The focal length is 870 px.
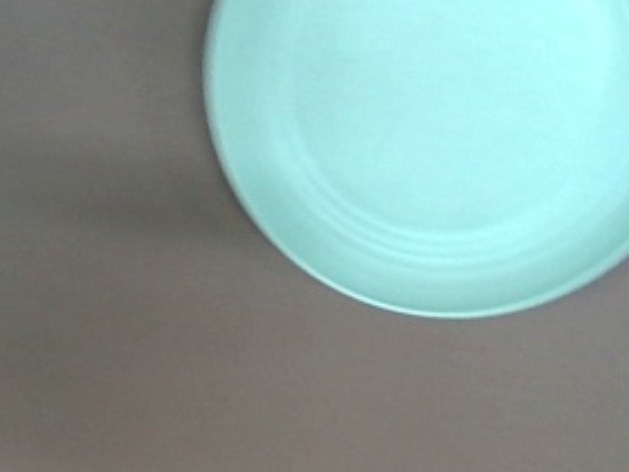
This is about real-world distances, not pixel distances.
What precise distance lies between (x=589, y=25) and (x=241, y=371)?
0.808 ft

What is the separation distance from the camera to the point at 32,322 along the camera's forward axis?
0.47m

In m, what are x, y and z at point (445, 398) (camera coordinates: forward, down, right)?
(0.466, 0.087, 0.069)

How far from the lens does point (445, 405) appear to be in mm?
467

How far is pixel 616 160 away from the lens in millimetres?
411

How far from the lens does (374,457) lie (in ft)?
1.58

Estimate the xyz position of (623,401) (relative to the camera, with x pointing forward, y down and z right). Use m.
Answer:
(0.457, 0.086, 0.160)

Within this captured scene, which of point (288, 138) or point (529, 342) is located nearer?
point (288, 138)

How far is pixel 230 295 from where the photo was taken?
45.8 centimetres

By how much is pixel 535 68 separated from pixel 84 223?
23.8cm

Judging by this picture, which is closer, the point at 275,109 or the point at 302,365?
the point at 275,109

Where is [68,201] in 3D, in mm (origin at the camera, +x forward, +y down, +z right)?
(449, -18, -129)

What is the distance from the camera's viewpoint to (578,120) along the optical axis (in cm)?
41.0

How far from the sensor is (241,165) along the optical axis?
415 mm

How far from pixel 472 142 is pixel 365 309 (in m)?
0.10

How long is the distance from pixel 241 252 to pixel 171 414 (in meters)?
0.11

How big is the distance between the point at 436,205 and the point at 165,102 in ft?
0.47

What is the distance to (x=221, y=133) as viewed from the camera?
40.9 centimetres

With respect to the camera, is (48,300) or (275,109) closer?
(275,109)

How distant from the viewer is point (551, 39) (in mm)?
400

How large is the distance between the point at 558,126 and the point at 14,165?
272 mm
